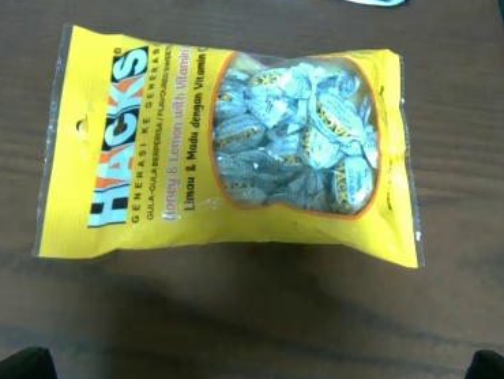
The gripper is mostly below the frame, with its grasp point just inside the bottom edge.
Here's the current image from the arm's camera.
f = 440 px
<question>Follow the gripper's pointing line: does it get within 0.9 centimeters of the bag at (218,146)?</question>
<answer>Nope</answer>
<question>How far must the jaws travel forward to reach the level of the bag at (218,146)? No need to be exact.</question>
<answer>11 centimeters</answer>
